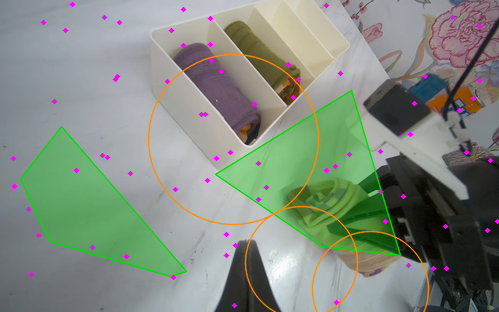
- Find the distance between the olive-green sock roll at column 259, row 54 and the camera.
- 7.7 inches
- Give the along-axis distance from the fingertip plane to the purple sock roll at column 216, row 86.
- 4.2 inches
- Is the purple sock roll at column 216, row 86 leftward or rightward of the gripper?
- left
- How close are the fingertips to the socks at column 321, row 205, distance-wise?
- 4.9 inches
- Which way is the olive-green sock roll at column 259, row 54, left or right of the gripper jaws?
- right
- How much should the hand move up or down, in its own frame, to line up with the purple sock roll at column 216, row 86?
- 2.6 inches up
